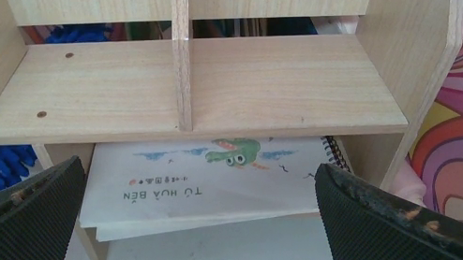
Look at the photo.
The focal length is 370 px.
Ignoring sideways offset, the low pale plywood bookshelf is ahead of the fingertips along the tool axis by 16.7 cm.
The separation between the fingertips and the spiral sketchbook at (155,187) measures 26.8 cm.
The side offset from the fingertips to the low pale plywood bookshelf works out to 14.9 cm to the right.
